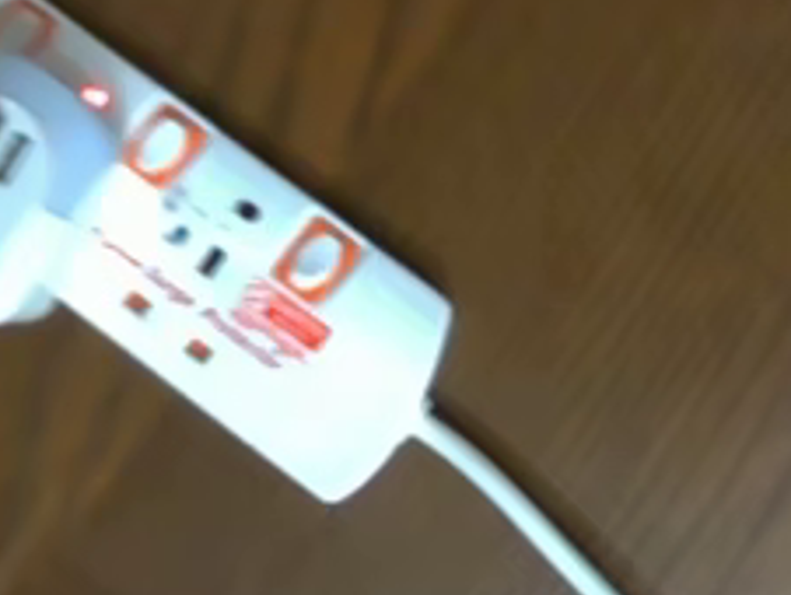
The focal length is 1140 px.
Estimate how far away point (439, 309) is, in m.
0.31
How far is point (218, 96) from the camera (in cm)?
34.0
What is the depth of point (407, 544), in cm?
34.3
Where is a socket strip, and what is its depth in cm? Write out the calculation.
Position in the image: (222, 274)
Edge pixels: (59, 301), (198, 112)
Size in the image = sqrt((198 - 59)^2 + (301 - 112)^2) = 235 px
True size ≈ 6.7 cm
Distance from the camera = focal length * true size / size in the image = 1140 * 6.7 / 235 = 32.5 cm
